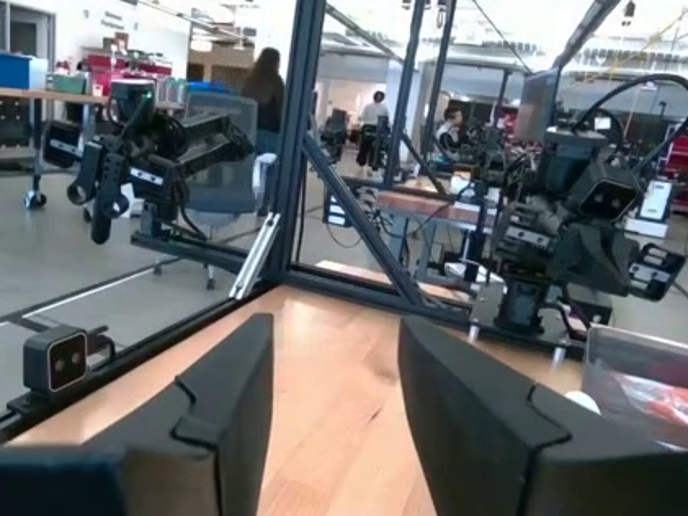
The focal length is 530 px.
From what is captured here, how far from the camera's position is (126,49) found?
5154 millimetres

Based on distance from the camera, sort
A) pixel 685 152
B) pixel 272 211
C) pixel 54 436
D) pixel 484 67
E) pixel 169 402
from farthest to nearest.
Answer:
1. pixel 685 152
2. pixel 484 67
3. pixel 272 211
4. pixel 54 436
5. pixel 169 402

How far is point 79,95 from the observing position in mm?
3473

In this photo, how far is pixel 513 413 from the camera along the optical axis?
2.74 inches

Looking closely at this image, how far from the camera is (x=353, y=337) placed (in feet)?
2.199

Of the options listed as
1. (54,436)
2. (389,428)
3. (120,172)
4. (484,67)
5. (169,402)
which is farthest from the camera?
(484,67)

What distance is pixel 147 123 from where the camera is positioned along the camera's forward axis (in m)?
0.778

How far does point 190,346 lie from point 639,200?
0.493 m

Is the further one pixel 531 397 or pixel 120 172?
pixel 120 172

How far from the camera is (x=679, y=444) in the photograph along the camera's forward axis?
0.452 meters

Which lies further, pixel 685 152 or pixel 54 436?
pixel 685 152

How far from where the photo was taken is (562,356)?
70.8cm

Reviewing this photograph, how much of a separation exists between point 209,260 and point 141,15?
17.793 feet

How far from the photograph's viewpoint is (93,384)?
46.7cm

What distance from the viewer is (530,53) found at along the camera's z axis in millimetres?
4952

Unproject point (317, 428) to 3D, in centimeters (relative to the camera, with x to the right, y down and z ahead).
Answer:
(-2.4, 14.9, 46.6)

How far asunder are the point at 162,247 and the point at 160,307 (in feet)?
6.577

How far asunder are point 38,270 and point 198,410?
3.430 m

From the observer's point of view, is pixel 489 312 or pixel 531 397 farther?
pixel 489 312

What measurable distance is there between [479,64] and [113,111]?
4.715m

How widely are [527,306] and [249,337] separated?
69.2 centimetres

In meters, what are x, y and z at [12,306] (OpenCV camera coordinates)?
(-1.640, 0.240, 2.469)

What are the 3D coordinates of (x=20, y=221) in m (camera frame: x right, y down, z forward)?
(-2.537, -0.286, 3.912)
